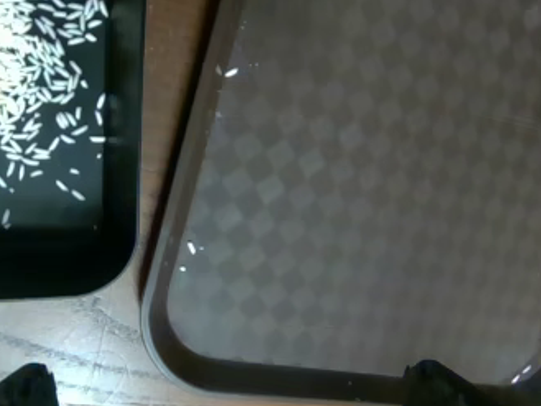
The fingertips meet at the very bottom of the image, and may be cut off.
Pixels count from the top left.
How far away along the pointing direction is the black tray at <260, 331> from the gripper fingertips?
15.5 centimetres
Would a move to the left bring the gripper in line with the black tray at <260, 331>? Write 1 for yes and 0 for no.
0
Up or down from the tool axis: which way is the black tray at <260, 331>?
down
